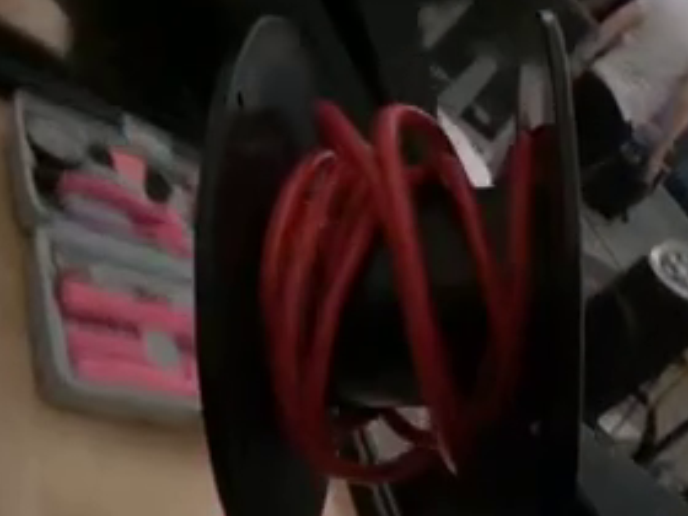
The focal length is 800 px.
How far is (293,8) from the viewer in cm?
14.8

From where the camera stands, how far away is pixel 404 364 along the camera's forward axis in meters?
0.111

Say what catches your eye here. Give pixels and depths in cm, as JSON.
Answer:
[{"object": "black spool", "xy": [379, 291], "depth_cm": 11.1}]

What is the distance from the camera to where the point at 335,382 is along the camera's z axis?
0.370 feet

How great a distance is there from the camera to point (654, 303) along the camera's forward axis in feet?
2.971

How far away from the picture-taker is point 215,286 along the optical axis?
0.330 ft

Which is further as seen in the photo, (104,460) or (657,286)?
(657,286)

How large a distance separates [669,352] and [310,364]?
924 millimetres

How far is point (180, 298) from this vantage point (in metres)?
0.544

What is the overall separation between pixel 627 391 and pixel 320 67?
0.931 meters

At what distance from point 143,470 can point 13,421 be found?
2.78 inches

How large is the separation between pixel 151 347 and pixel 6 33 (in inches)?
11.62

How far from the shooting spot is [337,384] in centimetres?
11.4

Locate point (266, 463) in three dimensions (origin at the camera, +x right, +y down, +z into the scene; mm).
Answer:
(-10, 28, 108)

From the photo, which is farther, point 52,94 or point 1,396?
point 52,94

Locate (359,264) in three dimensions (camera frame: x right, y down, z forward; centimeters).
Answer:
(0.3, 0.1, 11.0)

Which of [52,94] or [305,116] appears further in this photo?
[52,94]

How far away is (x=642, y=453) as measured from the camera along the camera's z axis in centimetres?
247.5
